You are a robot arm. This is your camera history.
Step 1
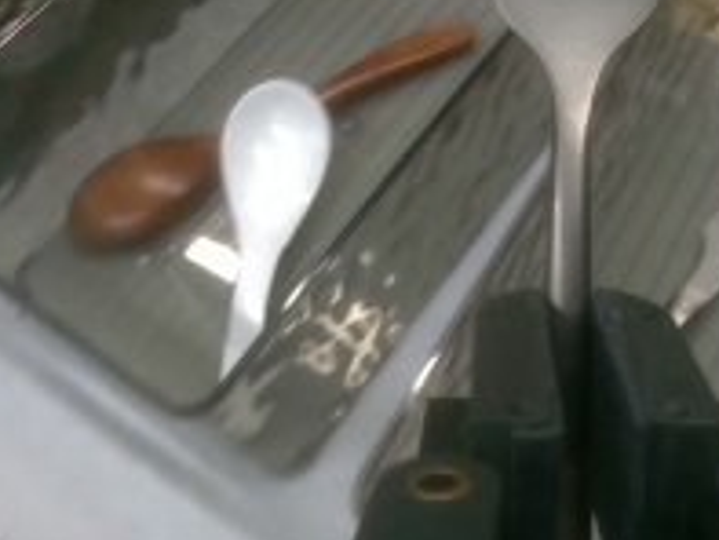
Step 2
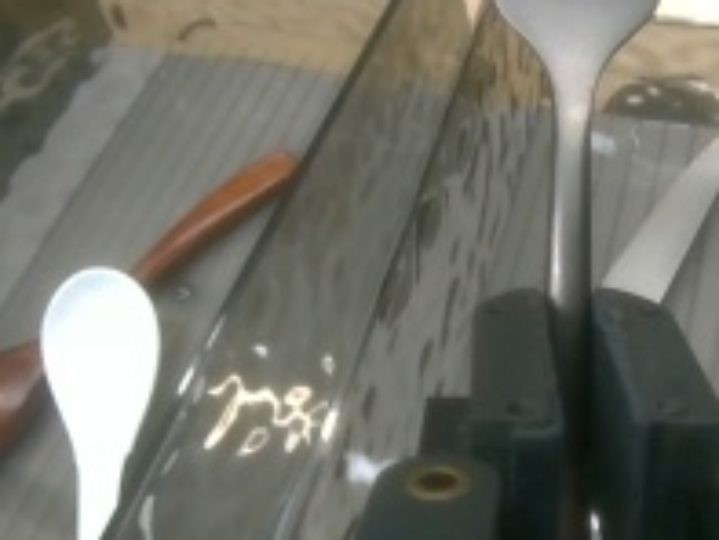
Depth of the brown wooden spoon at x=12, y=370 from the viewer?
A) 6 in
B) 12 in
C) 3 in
B)
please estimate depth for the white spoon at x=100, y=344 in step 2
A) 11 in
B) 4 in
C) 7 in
A)
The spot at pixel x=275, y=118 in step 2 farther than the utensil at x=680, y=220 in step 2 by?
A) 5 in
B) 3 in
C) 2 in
B)
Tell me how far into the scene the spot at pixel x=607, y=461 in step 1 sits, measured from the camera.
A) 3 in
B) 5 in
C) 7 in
A)
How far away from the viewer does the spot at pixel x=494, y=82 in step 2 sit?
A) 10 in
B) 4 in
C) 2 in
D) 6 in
A)
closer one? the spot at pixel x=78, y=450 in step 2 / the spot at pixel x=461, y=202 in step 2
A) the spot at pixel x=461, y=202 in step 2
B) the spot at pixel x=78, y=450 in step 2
A)
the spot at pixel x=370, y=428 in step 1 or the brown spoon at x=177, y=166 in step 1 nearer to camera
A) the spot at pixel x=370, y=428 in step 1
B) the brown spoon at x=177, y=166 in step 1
A)
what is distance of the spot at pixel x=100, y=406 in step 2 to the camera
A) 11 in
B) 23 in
A)
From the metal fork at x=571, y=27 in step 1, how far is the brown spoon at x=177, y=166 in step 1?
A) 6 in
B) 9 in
B)
